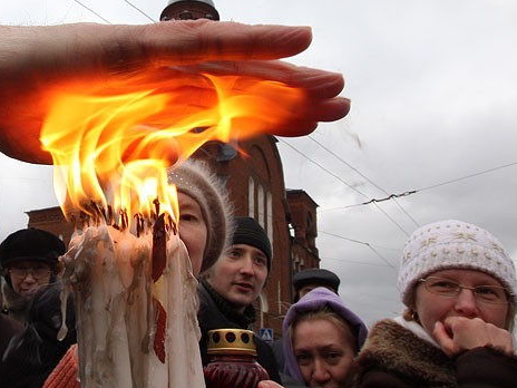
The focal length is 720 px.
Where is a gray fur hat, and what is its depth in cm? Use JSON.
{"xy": [207, 203], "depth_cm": 145.1}
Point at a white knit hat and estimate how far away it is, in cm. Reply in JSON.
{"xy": [455, 255], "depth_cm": 146.2}
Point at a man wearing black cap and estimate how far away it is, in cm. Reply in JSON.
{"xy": [241, 312], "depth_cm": 169.5}
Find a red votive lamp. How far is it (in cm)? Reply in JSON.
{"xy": [233, 371], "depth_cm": 85.6}
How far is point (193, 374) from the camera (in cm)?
75.8
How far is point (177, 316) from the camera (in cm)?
75.8
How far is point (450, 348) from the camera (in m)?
1.33
